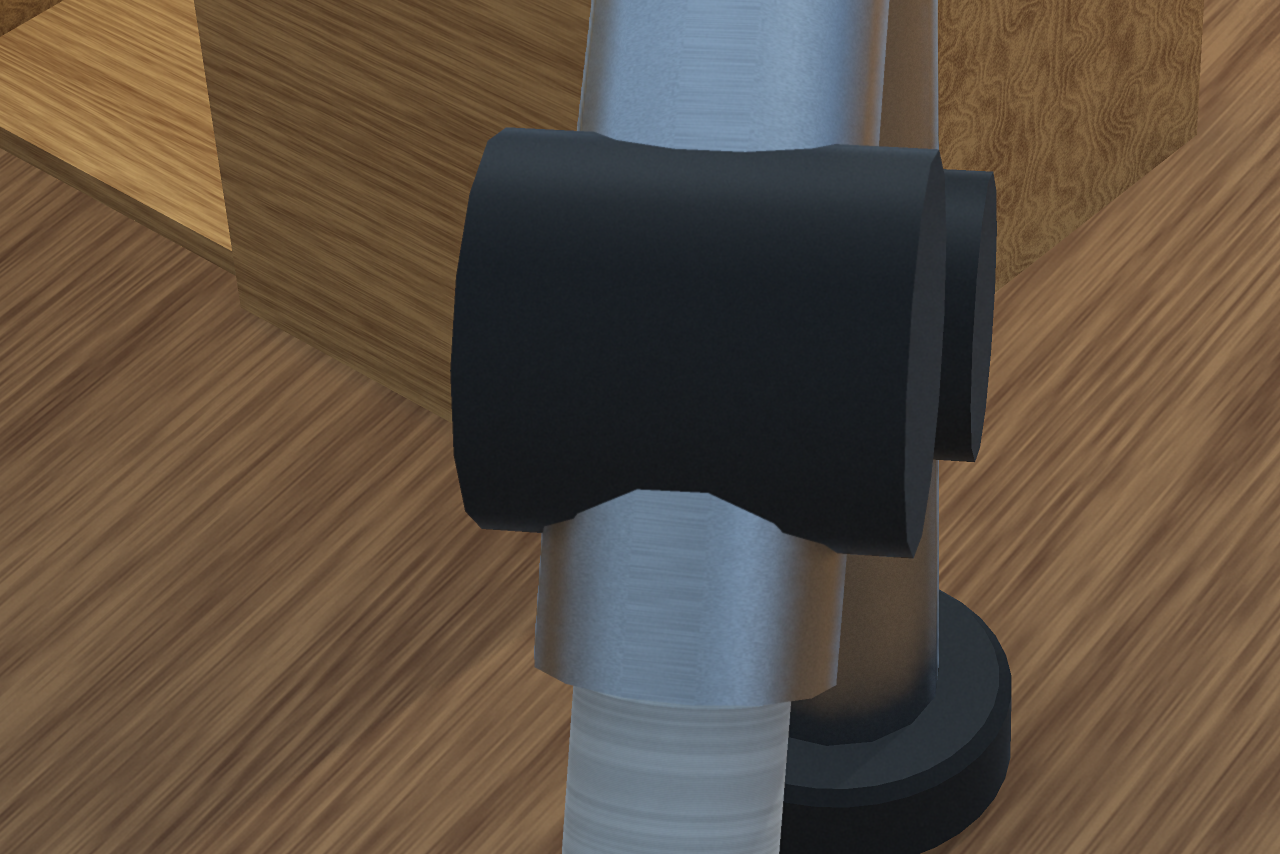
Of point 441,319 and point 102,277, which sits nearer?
point 441,319

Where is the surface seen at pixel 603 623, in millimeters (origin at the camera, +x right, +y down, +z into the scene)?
(-7, 40, 745)

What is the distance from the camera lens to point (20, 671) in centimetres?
123.7

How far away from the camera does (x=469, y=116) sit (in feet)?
3.993

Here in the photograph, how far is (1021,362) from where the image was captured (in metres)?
1.337

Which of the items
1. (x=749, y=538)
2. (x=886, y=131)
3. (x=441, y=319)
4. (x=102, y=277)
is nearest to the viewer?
(x=749, y=538)

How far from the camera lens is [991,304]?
43.01 inches

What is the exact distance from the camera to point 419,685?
4.007 feet

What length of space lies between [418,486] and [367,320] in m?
0.068

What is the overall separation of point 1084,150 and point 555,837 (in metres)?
0.373

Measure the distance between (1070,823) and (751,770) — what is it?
0.416 m

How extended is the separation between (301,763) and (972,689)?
22.1cm

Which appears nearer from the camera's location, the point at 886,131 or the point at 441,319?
the point at 886,131

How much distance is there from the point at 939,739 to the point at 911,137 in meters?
0.224

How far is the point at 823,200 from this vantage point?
2.390ft

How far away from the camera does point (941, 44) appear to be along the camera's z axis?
1.271 metres

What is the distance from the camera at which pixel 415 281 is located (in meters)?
1.291

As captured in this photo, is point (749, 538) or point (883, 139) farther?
point (883, 139)

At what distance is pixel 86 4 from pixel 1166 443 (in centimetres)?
51.6

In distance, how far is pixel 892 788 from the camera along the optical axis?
1125mm

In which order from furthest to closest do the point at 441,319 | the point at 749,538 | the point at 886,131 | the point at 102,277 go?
the point at 102,277 > the point at 441,319 > the point at 886,131 > the point at 749,538

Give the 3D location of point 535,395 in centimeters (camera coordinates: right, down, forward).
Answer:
(-2.1, -0.6, 72.8)

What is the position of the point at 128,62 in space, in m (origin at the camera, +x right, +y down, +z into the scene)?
(-0.210, -0.149, 1.501)
